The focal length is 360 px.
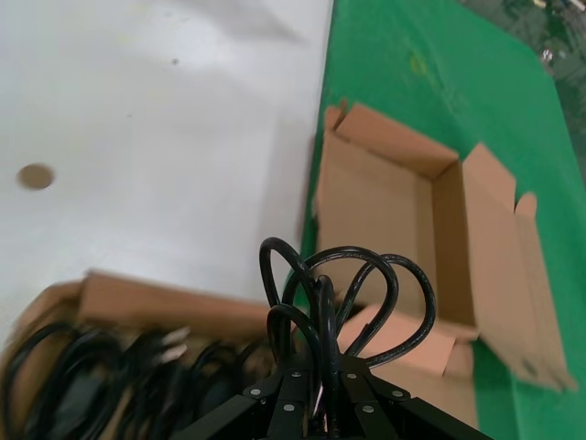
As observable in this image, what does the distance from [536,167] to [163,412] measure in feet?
2.407

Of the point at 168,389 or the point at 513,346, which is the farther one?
the point at 513,346

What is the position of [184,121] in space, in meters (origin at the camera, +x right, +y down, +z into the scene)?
(-0.124, -0.113, 0.402)

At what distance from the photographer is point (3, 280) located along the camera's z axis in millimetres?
279

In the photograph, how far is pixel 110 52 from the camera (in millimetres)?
398

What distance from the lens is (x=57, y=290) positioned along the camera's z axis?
0.255 m

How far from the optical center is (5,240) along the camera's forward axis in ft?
0.951

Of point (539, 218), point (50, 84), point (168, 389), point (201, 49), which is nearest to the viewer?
point (168, 389)

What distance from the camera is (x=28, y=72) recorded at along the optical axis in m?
0.352

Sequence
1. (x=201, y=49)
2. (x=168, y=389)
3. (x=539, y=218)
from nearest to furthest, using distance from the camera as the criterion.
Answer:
(x=168, y=389) → (x=201, y=49) → (x=539, y=218)

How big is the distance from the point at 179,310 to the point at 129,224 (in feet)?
0.348

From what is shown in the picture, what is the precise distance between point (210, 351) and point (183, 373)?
1.55 inches

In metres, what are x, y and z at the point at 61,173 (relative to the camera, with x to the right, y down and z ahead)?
(-0.215, -0.045, 0.327)

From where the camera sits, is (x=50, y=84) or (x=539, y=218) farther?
(x=539, y=218)

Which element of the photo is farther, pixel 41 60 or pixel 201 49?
pixel 201 49

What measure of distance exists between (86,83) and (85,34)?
69 mm

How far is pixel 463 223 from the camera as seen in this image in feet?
1.488

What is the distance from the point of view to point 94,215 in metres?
0.325

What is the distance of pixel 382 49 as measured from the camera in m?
0.609

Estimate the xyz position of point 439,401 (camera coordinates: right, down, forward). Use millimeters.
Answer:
(157, 195, 386)

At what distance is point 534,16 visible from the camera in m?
3.416

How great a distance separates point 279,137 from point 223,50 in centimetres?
14.0

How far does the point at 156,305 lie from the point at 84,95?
24.0 centimetres
